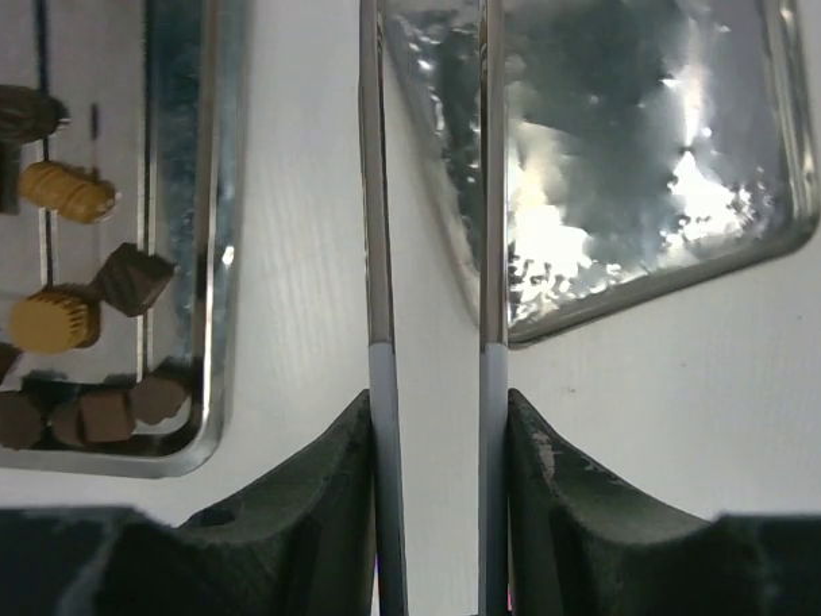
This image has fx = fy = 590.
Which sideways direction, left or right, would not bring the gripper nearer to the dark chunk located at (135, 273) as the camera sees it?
right
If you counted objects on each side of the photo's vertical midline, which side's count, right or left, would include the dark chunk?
left
